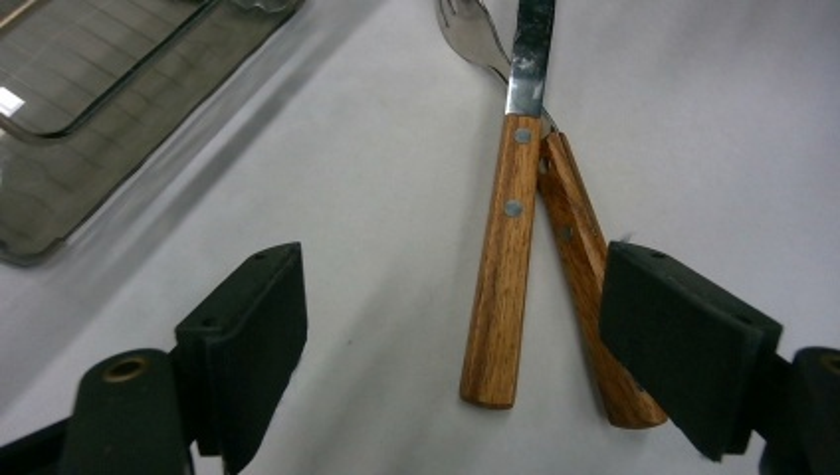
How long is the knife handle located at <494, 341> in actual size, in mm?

around 97 millimeters

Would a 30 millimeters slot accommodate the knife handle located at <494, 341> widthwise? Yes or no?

yes

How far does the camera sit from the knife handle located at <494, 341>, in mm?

around 128 millimeters

